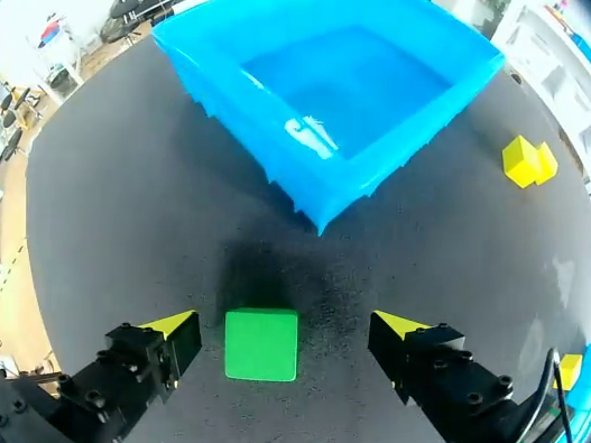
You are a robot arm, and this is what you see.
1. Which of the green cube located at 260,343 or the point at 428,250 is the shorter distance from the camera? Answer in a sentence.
Between the point at 428,250 and the green cube located at 260,343, the nearer to the camera turns out to be the green cube located at 260,343.
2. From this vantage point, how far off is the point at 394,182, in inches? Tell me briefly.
From the lens, the point at 394,182 is about 5.3in away.
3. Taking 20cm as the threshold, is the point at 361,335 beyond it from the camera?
No.
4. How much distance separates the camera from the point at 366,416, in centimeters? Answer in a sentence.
The distance from the camera to the point at 366,416 is 9.4cm.
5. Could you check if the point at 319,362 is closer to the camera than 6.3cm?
No.
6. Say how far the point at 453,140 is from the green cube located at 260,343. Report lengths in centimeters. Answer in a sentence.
The direct distance between the point at 453,140 and the green cube located at 260,343 works out to 18.5cm.
